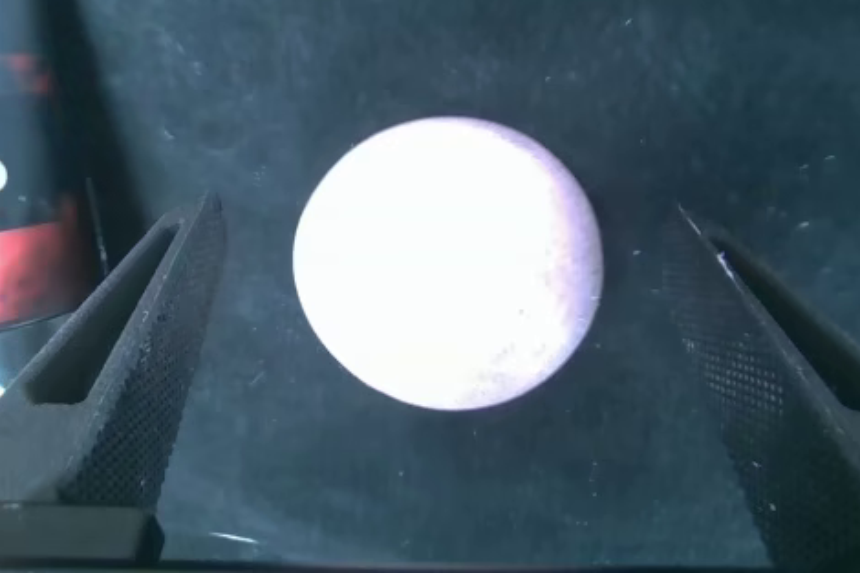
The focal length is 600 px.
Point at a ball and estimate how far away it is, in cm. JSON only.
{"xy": [449, 246], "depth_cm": 11.1}
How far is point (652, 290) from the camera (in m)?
0.16
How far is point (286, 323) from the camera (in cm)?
17.1
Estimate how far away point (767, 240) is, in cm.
14.9
